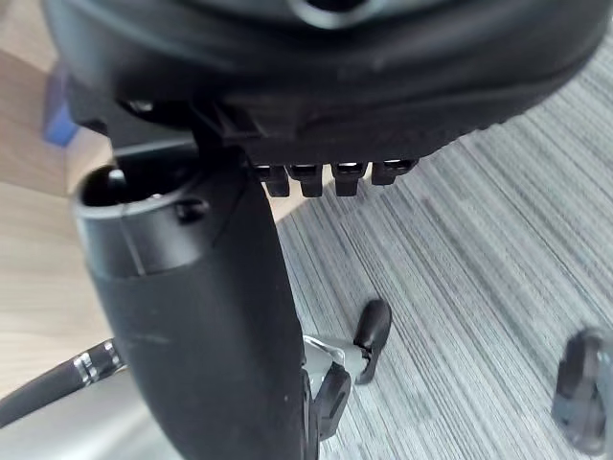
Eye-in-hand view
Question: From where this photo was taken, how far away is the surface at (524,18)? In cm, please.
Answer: It's roughly 4.1 cm from the lens.

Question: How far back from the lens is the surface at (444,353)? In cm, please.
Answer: The surface at (444,353) sits about 58.3 cm away.

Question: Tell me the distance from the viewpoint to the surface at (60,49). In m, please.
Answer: 0.044 m from the camera.

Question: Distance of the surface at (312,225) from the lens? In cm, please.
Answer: About 81.0 cm from the camera.

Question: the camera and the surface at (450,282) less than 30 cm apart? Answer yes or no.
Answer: No

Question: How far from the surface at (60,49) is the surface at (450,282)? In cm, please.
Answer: ~66.4 cm

